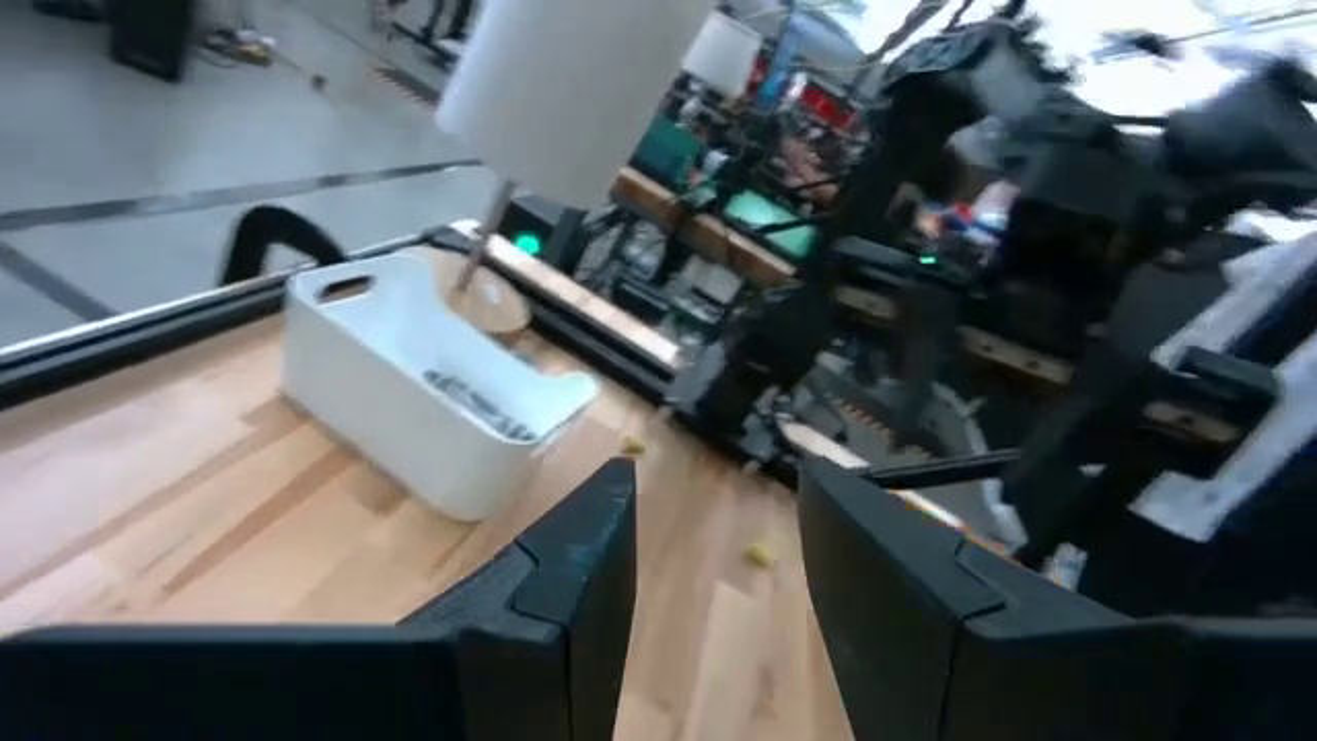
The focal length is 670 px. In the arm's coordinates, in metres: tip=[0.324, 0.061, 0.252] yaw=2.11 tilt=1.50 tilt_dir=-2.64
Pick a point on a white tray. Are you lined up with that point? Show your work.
White tray: pixel (418, 390)
Where the gripper would land if it went straight down: below the picture
Error right in the picture ≈ -0.087 m
Error up in the picture ≈ 0.277 m
Picture right, in the arm's axes = (cos(yaw), sin(yaw)) = (cos(2.11), sin(2.11)) = (-0.513, 0.858)
Picture up, in the arm's axes = (-sin(yaw), cos(yaw)) = (-0.858, -0.513)
Move = error right × picture right + error up × picture up = -0.087 × (-0.513, 0.858) + 0.277 × (-0.858, -0.513) = (-0.193, -0.217) m
New position = tip + move = (0.324, 0.061) + (-0.193, -0.217) = (0.131, -0.156) m
Distance to move = √((-0.193)² + (-0.217)²) = 0.290 m
Lined up (within 0.02 m)? 0.290 ≥ 0.02, so no
